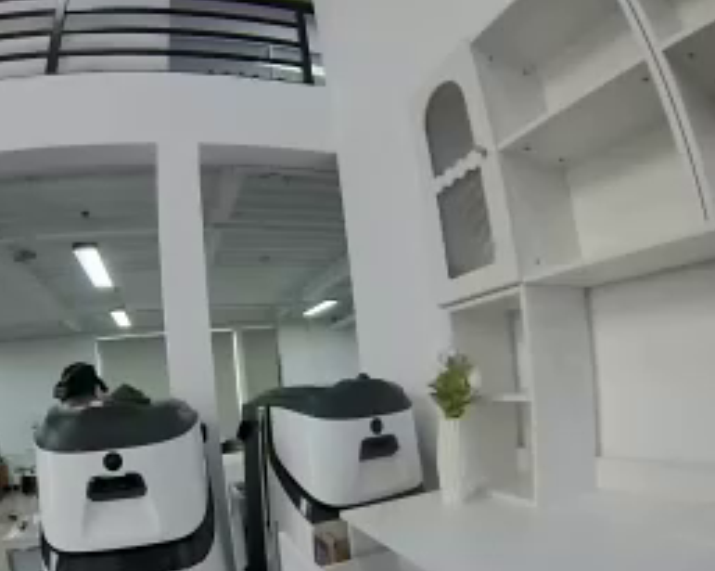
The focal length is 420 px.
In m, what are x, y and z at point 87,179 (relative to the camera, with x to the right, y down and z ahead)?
(-1.770, -0.800, 2.556)

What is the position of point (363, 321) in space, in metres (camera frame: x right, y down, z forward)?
(0.031, 0.181, 2.162)

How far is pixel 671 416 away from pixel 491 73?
0.909m

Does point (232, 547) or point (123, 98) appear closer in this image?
point (232, 547)

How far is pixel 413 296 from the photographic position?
1.752 meters

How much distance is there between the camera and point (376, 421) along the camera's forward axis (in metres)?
1.369

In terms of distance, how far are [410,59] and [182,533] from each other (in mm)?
1949

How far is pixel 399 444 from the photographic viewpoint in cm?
140.1

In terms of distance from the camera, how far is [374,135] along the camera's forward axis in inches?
81.40

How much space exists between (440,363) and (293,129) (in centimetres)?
185.5

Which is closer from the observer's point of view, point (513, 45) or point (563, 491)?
point (563, 491)

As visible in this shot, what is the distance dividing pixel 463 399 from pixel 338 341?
5100mm

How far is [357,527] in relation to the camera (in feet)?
2.691

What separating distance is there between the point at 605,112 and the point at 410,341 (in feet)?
3.675

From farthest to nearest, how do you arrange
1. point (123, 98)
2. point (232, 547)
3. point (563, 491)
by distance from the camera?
point (123, 98), point (232, 547), point (563, 491)

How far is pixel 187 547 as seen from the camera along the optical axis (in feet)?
3.193

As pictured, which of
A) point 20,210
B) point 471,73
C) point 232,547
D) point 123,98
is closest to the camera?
point 471,73

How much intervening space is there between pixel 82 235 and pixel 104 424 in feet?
8.492

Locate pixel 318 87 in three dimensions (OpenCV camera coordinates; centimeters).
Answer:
(-21.0, -120.7, 257.0)

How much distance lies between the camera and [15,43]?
1990 millimetres

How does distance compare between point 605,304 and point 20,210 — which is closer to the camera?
point 605,304

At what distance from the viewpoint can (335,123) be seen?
2.495 meters

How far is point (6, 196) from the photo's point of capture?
2410mm
